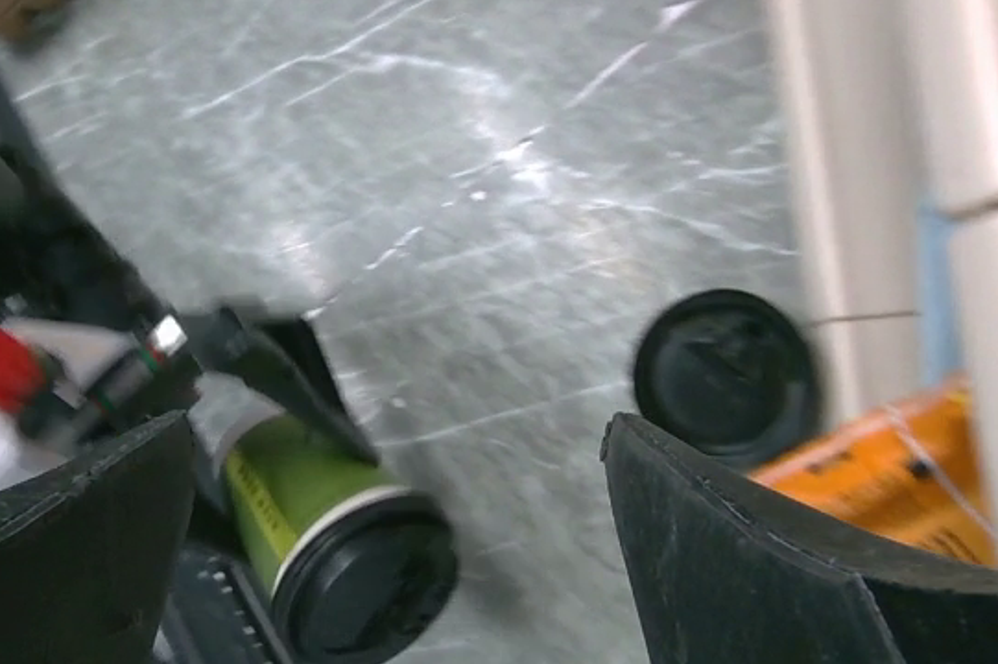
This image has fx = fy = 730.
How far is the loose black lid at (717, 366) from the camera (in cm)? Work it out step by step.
Actual span ≈ 9.8 cm
Edge pixels: (650, 326), (817, 426)
Apparent span = √((817 - 650)² + (426 - 326)²) = 195 px
Depth = focal length · actual span / apparent span = 730 · 9.8 / 195 = 36.7 cm
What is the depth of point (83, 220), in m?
0.31
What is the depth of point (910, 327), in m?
0.36
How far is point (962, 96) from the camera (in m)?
0.19
